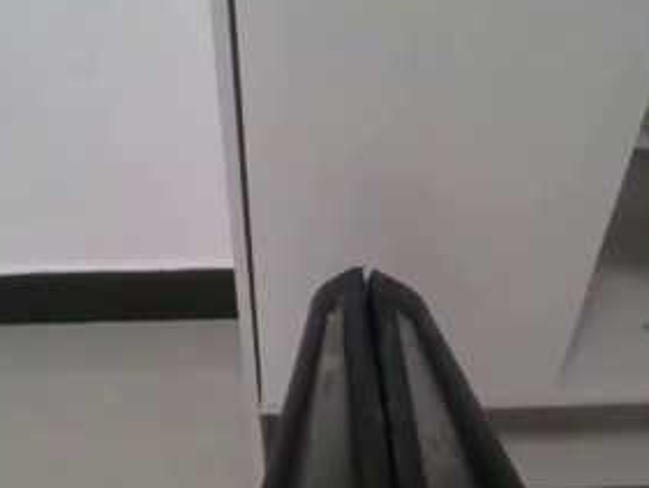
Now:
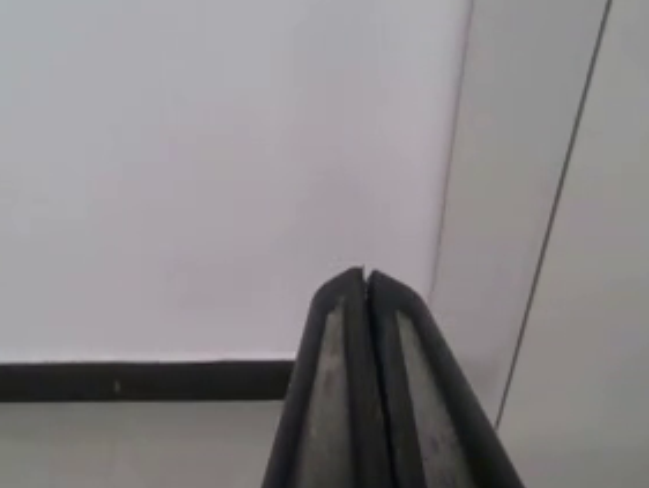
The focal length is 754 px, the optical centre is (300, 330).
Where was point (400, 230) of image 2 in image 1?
[194, 109]
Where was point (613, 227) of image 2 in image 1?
out of view
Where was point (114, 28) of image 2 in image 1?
out of view
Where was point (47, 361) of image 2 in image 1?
out of view
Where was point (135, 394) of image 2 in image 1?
out of view
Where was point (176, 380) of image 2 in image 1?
out of view
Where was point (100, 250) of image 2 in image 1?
out of view
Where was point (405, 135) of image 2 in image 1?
out of view
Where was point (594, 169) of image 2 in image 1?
out of view
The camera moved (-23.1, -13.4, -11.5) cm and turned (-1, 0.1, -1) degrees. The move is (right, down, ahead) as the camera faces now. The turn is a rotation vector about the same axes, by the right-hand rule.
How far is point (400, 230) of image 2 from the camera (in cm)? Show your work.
Same point in image 1: (194, 109)
Lens distortion: small
Corrected for the turn = (194, 109) rotated by (1, -0.1, 1) degrees = (196, 93)
Parallax in x = 196 - 400 = -204 px
Pixels from centre = 196 - 300 = -104 px
Depth = (focal length · move right - pixels from centre · move ahead) / parallax = (754 · (-23.1) - (-104) · (-11.5)) / (-204) = (-17417.4 - 1196) / (-204) = -18613.4 / (-204) = 91.2 cm
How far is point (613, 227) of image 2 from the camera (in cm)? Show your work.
Same point in image 1: out of view, so can't triangulate
Depth by eye ≈ 55.1 cm
